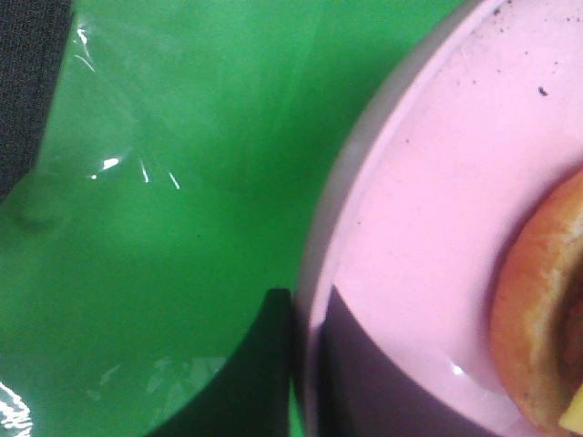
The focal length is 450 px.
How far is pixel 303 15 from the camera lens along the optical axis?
0.208 meters

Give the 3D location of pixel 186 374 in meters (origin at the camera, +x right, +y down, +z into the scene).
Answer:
(-0.054, 0.089, 0.234)

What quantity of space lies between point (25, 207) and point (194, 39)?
93 mm

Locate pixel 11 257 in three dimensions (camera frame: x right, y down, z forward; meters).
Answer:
(-0.109, 0.022, 0.179)

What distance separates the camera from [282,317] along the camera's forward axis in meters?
0.100

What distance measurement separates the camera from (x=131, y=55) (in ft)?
0.583

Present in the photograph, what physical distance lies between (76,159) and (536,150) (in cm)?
16.3

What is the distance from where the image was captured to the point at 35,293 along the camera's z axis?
18.7 cm

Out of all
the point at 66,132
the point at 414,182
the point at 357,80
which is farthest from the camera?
the point at 357,80

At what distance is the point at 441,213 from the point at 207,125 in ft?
0.369

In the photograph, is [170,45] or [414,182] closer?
[414,182]

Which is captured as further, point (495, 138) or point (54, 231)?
point (54, 231)

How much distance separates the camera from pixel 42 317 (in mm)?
191

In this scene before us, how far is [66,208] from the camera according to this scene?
18.3cm

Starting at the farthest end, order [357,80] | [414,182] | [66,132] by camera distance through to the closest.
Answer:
[357,80]
[66,132]
[414,182]

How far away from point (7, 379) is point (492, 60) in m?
0.215

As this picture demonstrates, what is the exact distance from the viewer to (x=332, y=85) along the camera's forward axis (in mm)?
225

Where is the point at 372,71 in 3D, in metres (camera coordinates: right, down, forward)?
(0.041, -0.066, 0.233)

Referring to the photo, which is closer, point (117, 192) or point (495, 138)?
point (495, 138)

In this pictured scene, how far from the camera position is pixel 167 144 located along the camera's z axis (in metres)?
0.195

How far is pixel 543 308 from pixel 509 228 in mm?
26

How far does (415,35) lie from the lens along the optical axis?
23.9 centimetres

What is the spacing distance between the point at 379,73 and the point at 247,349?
0.183 m
